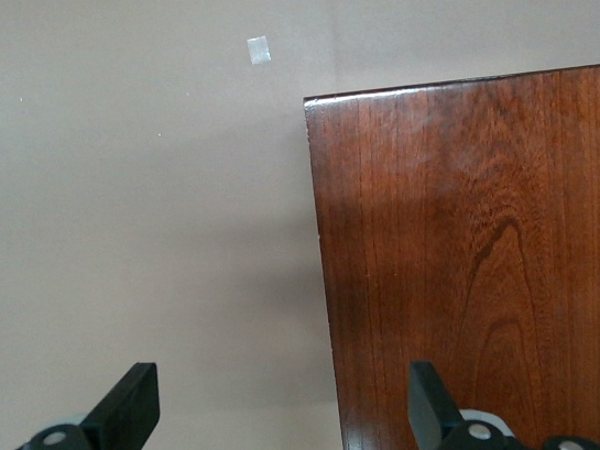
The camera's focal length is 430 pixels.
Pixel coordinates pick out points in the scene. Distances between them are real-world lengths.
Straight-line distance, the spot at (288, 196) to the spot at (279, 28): 20.8 cm.
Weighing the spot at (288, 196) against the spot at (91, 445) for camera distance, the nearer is the spot at (91, 445).
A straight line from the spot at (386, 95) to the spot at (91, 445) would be 29.2 cm long.
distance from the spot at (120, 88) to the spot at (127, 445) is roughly 50.6 cm
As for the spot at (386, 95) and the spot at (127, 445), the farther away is the spot at (386, 95).
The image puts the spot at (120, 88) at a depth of 54.0 cm.
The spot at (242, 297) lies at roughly 59.6 cm from the camera.
